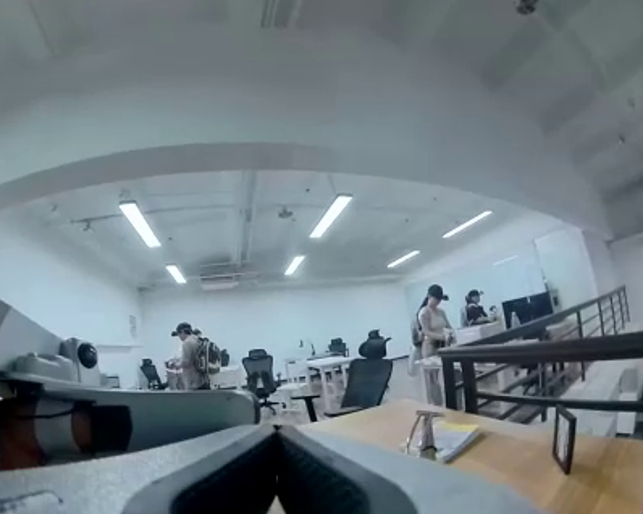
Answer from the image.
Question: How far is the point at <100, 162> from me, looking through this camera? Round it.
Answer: 86 centimeters.

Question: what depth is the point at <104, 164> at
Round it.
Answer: 88 centimeters.

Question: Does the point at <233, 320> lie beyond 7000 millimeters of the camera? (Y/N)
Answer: N.

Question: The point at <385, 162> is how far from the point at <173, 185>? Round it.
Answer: 253 centimeters.

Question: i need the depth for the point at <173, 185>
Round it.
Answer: 270 centimeters.

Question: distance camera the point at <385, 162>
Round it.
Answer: 147 centimeters.

